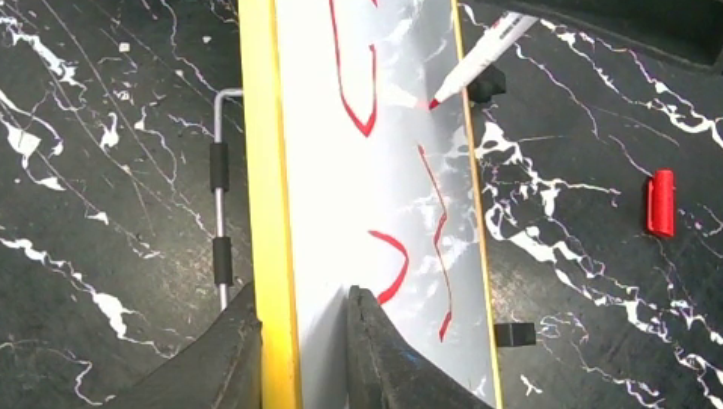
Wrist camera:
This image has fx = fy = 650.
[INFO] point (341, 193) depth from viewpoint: 16 cm.
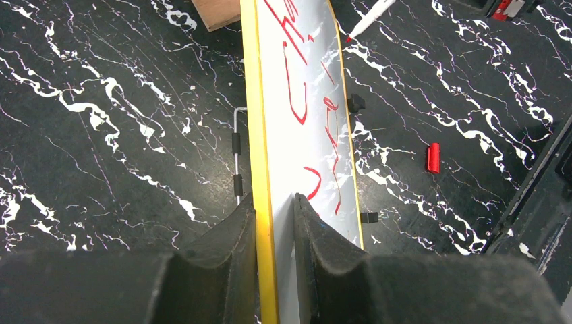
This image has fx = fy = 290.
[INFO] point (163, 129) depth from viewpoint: 37 cm.
